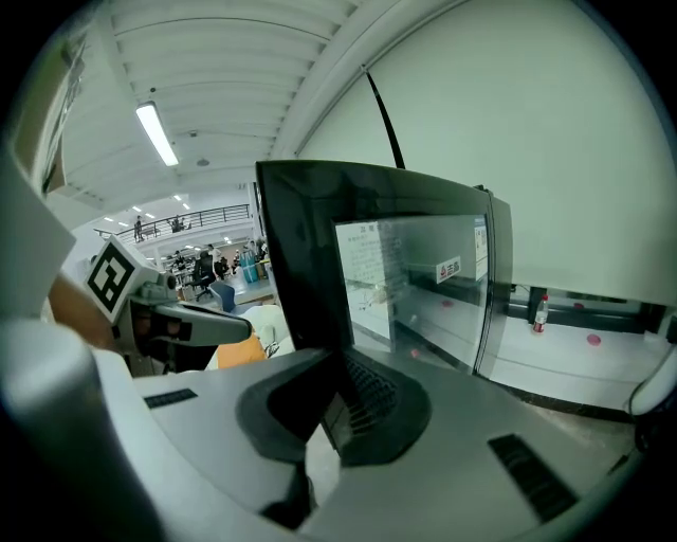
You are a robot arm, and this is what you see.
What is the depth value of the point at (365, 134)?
roughly 1179 mm
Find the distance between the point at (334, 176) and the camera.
roughly 102 mm
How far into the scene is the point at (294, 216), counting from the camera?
roughly 97 mm
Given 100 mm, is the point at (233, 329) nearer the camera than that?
no
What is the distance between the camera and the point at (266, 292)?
roughly 2981 mm
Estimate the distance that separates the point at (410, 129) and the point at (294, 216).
roughly 1354 mm
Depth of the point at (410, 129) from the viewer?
roughly 885 mm
